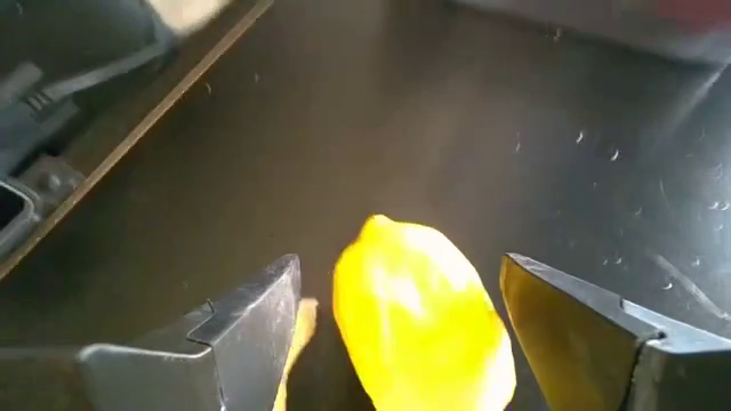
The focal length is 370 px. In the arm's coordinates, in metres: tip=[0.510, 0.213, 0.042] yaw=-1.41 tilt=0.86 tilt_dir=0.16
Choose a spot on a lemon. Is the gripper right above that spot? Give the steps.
Lemon: at (423, 314)
Where the gripper would land: (408, 270)
Error right in the picture ≈ 0.003 m
Error up in the picture ≈ -0.015 m
Picture right, in the arm's axes = (cos(yaw), sin(yaw)) = (cos(-1.41), sin(-1.41)) = (0.160, -0.987)
Picture up, in the arm's axes = (-sin(yaw), cos(yaw)) = (0.987, 0.160)
Move = error right * picture right + error up * picture up = 0.003 * (0.160, -0.987) + (-0.015) * (0.987, 0.160) = (-0.014, -0.005) m
Target = tip + move = (0.510, 0.213) + (-0.014, -0.005) = (0.496, 0.208) m
Length of the move = sqrt((-0.014)^2 + (-0.005)^2) = 0.015 m
Lined up (within 0.02 m)? 0.015 < 0.02, so yes
